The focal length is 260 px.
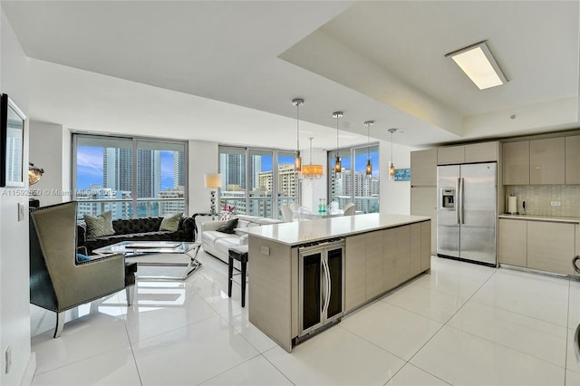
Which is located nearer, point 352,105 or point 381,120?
point 352,105

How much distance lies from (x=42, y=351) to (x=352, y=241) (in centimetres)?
281

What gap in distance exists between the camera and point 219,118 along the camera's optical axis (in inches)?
201

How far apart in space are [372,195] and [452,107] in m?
3.77

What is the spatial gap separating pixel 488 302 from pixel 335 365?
2.26 m

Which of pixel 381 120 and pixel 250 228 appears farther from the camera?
pixel 381 120

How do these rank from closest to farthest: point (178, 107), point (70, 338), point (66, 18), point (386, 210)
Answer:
point (66, 18) → point (70, 338) → point (178, 107) → point (386, 210)

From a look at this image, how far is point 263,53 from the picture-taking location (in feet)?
6.21

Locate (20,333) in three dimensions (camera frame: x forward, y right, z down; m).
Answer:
(1.66, -1.70, 0.89)

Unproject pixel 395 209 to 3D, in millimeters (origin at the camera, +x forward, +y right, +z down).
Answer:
(6797, 2716, 431)

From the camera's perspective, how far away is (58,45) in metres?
1.74

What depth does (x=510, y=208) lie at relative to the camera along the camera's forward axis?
4641mm

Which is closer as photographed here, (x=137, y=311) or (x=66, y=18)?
(x=66, y=18)

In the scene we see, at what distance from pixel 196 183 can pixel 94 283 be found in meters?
4.83

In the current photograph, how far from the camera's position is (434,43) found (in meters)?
2.38

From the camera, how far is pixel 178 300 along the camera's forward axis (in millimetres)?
3145

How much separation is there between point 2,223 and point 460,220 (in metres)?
5.72

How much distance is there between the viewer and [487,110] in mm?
4316

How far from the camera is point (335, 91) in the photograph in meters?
2.62

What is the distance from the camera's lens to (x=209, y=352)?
2.12 meters

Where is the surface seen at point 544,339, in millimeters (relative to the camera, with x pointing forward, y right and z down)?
(2314, 2227, 1282)

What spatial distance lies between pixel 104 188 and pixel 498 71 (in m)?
7.69

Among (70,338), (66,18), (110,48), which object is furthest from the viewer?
(70,338)
